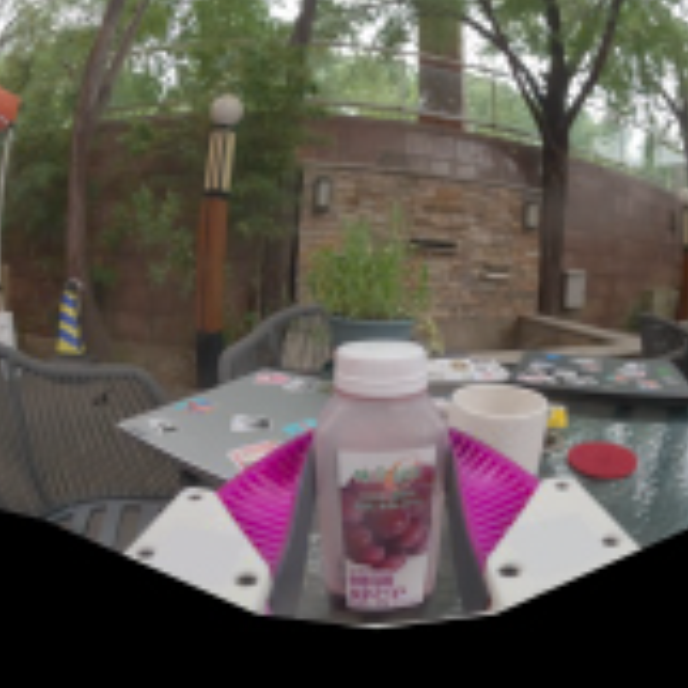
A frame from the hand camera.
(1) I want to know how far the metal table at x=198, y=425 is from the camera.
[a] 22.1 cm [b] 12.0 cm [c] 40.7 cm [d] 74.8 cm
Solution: c
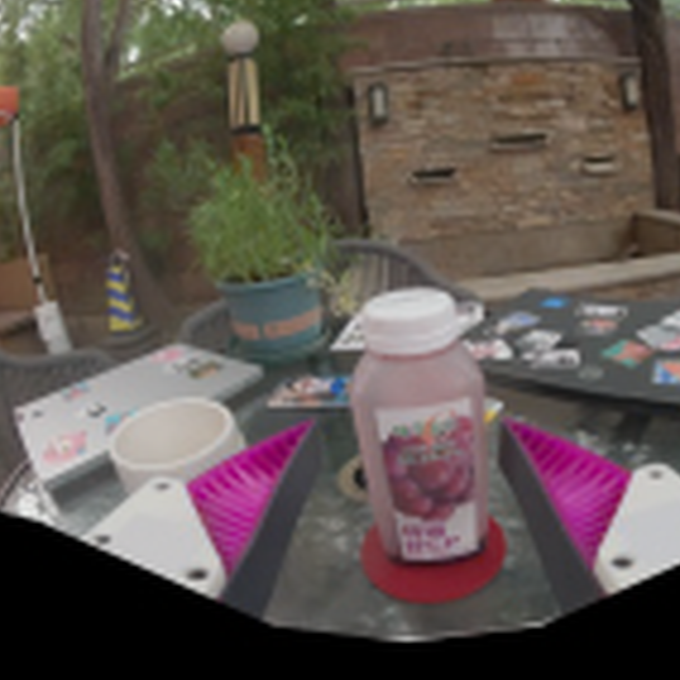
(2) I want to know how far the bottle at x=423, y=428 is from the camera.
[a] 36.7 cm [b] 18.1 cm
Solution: b
